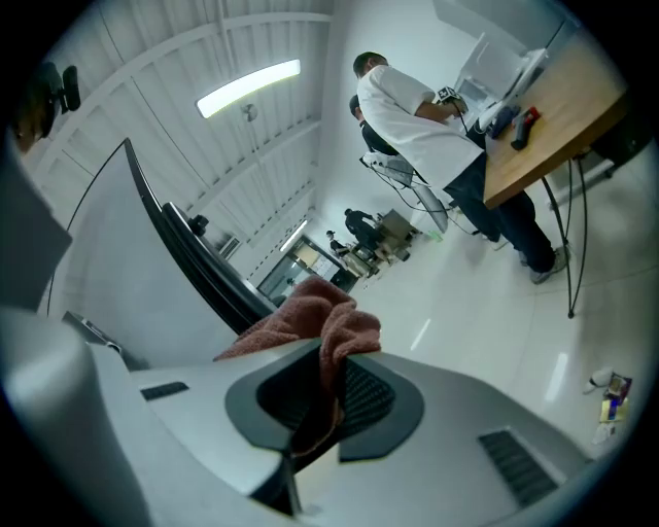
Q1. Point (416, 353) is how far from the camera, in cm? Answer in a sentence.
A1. Relative to the camera, point (416, 353) sits at a depth of 97.7 cm.

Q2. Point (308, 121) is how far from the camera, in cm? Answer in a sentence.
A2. Relative to the camera, point (308, 121) sits at a depth of 214.3 cm.

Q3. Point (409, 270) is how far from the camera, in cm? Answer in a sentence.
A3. Relative to the camera, point (409, 270) sits at a depth of 214.7 cm.

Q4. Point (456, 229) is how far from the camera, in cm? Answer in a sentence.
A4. Relative to the camera, point (456, 229) sits at a depth of 155.2 cm.

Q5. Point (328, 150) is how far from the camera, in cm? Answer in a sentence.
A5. Relative to the camera, point (328, 150) sits at a depth of 273.3 cm.

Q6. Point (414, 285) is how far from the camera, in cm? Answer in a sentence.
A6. Relative to the camera, point (414, 285) sits at a depth of 172.9 cm.

